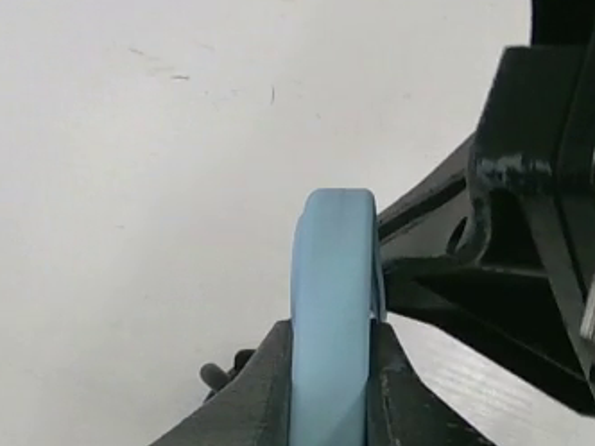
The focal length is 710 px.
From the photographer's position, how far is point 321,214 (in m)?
0.12

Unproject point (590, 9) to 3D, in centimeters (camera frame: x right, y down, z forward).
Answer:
(4.3, -3.1, 10.3)

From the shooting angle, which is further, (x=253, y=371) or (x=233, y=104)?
(x=233, y=104)

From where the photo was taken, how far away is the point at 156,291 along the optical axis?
1.364 ft

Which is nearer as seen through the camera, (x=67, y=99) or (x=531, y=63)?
(x=531, y=63)

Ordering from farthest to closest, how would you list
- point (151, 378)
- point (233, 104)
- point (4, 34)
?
point (4, 34) → point (233, 104) → point (151, 378)

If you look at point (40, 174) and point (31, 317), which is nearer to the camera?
point (31, 317)

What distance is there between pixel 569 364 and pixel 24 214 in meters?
0.38

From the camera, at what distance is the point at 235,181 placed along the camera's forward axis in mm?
435

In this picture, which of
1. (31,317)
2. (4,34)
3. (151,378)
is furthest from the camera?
(4,34)

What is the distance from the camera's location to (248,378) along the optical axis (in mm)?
109

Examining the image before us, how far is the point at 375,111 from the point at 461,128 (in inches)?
2.12

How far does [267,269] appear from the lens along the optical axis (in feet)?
1.34

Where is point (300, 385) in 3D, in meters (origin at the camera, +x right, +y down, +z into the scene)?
(0.000, 0.025, 0.109)

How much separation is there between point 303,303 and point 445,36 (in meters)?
0.37

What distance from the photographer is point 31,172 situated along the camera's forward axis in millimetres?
461

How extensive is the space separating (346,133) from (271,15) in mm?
106

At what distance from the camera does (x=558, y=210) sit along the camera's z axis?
10.1cm

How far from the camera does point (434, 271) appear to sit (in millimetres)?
162

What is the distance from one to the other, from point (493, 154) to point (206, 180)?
0.35 metres

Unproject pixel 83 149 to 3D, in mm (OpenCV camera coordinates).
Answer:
(-137, -47, 461)

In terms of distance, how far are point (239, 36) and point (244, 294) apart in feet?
0.59

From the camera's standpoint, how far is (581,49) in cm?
10.0
